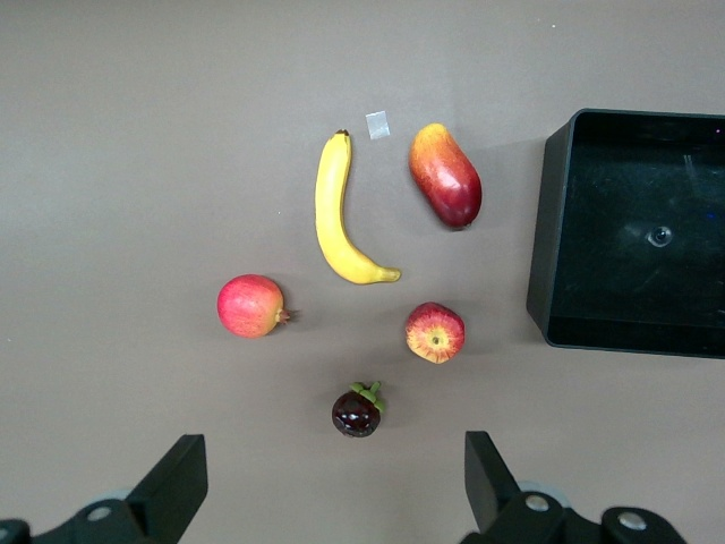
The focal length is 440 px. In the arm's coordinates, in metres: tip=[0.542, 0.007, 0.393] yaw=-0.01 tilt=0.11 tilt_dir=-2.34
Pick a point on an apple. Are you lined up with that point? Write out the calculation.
Apple: at (435, 333)
Where the gripper would land: (381, 274)
Offset right in the image ~ 0.064 m
Offset up in the image ~ -0.062 m
Image right, in the arm's axes = (cos(yaw), sin(yaw)) = (cos(-0.01), sin(-0.01)) = (1.000, -0.010)
Image up, in the arm's axes = (-sin(yaw), cos(yaw)) = (0.010, 1.000)
Move = offset right * image right + offset up * image up = 0.064 * (1.000, -0.010) + (-0.062) * (0.010, 1.000) = (0.063, -0.063) m
Target = tip + move = (0.542, 0.007) + (0.063, -0.063) = (0.605, -0.056) m
Distance to move = sqrt(0.063**2 + (-0.063)**2) = 0.089 m
Lined up (within 0.02 m)? 0.089 >= 0.02, so no
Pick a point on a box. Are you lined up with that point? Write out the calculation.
Box: at (548, 226)
Where the gripper would land: (381, 274)
Offset right in the image ~ 0.185 m
Offset up in the image ~ 0.059 m
Image right, in the arm's axes = (cos(yaw), sin(yaw)) = (cos(-0.01), sin(-0.01)) = (1.000, -0.010)
Image up, in the arm's axes = (-sin(yaw), cos(yaw)) = (0.010, 1.000)
Move = offset right * image right + offset up * image up = 0.185 * (1.000, -0.010) + 0.059 * (0.010, 1.000) = (0.186, 0.057) m
Target = tip + move = (0.542, 0.007) + (0.186, 0.057) = (0.728, 0.064) m
Distance to move = sqrt(0.186**2 + 0.057**2) = 0.195 m
Lined up (within 0.02 m)? 0.195 >= 0.02, so no
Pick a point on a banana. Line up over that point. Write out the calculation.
Banana: at (334, 221)
Where the gripper would land: (381, 274)
Offset right in the image ~ -0.055 m
Offset up in the image ~ 0.066 m
Image right, in the arm's axes = (cos(yaw), sin(yaw)) = (cos(-0.01), sin(-0.01)) = (1.000, -0.010)
Image up, in the arm's axes = (-sin(yaw), cos(yaw)) = (0.010, 1.000)
Move = offset right * image right + offset up * image up = -0.055 * (1.000, -0.010) + 0.066 * (0.010, 1.000) = (-0.054, 0.067) m
Target = tip + move = (0.542, 0.007) + (-0.054, 0.067) = (0.488, 0.074) m
Distance to move = sqrt((-0.054)**2 + 0.067**2) = 0.086 m
Lined up already (within 0.02 m)? 0.086 >= 0.02, so no
